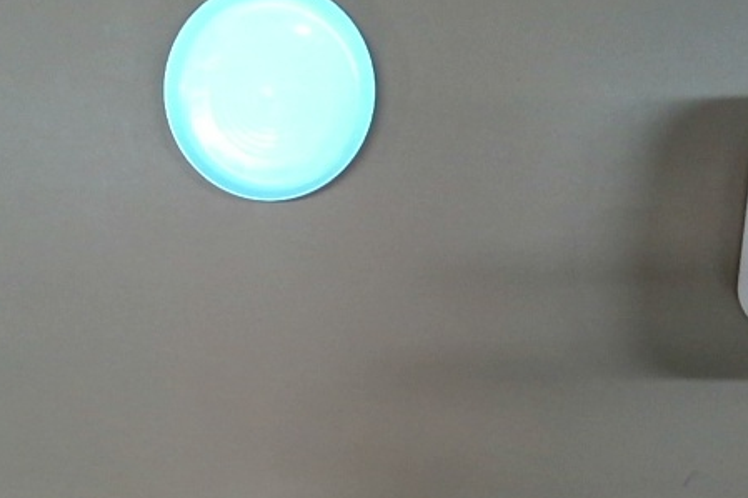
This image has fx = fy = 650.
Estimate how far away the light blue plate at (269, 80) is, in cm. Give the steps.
Real size ≈ 18.6 cm
Edges: (164, 90), (374, 90)
Size in the image = 374 − 164 = 210 px
Distance = focal length × real size ÷ size in the image = 650 × 18.6 ÷ 210 = 57.6 cm
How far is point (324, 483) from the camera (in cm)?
65.3
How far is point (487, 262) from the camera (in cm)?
60.2
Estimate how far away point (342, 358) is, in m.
0.63
